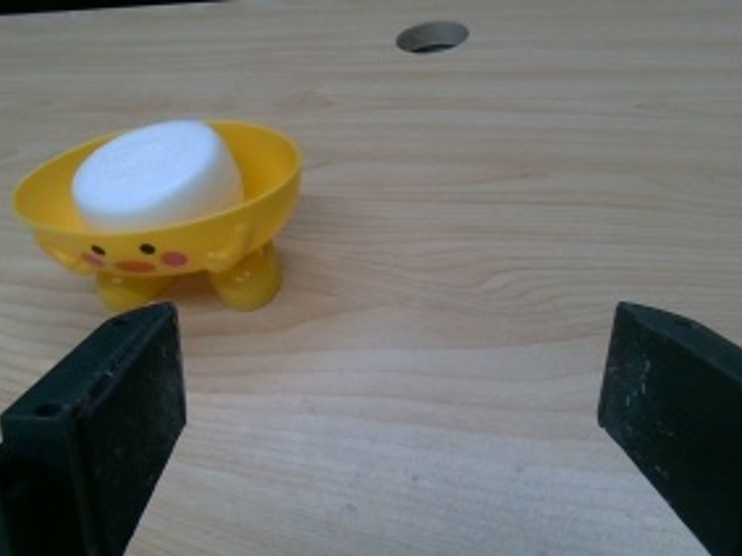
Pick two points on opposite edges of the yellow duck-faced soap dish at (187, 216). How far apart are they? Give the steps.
Physical size ≈ 11.0 cm
Edges: (19, 218), (289, 213)
Size in pixels = √((289 - 19)² + (218 - 213)²) = 270 px
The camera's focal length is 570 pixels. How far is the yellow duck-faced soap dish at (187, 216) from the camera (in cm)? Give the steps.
Distance from the camera = focal length · physical size / size in pixels = 570 · 11.0 / 270 = 23.2 cm
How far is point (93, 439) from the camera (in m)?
0.07
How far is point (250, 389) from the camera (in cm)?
22.2
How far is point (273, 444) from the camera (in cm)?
20.4
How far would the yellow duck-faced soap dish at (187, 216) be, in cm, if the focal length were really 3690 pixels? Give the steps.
Distance from the camera = focal length · physical size / size in pixels = 3690 · 11.0 / 270 = 150.3 cm
